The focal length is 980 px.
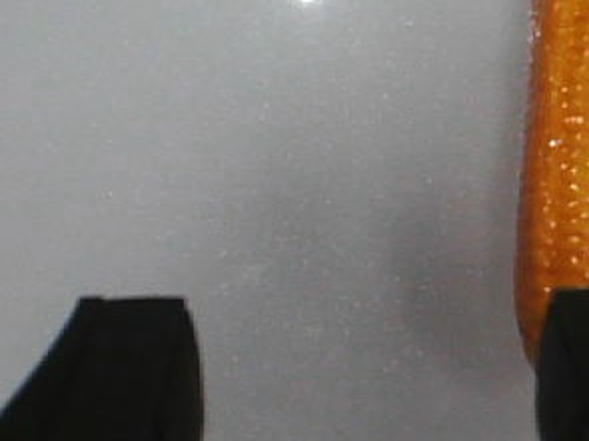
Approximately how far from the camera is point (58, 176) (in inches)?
11.80

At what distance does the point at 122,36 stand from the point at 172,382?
0.23m

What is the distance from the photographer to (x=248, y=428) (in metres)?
0.27

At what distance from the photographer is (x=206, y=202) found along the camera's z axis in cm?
29.0

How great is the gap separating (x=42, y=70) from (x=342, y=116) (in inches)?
3.84

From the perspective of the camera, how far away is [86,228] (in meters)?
0.29

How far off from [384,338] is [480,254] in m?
0.04

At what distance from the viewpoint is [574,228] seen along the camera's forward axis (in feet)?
0.75

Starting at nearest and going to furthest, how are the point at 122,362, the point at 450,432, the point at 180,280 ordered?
the point at 122,362 < the point at 450,432 < the point at 180,280

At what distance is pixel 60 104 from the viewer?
12.10 inches

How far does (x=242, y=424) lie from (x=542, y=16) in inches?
5.25

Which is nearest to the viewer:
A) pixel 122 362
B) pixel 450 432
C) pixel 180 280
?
pixel 122 362

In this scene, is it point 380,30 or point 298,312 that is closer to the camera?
point 298,312

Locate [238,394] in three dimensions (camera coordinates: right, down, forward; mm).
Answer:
(-15, 46, 272)

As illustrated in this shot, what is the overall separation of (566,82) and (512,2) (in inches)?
2.44

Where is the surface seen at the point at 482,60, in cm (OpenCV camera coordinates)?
(5.6, -4.7, 28.8)

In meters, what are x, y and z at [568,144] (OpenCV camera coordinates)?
(0.066, -0.018, 0.233)

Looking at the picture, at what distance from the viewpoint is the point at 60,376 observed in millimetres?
97

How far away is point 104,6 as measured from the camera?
316 mm

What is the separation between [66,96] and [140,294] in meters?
0.07

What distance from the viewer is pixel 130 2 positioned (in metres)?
0.32

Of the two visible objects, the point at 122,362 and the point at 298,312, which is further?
the point at 298,312
